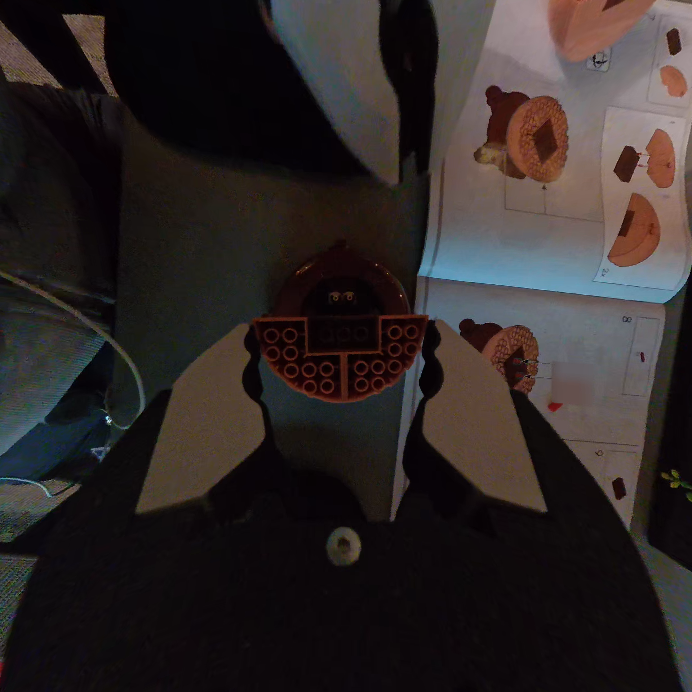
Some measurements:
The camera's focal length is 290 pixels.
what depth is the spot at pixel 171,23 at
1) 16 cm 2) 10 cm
1) 16 cm
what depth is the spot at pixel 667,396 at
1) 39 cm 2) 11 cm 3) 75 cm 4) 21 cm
4) 21 cm
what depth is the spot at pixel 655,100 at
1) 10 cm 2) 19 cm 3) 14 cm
2) 19 cm
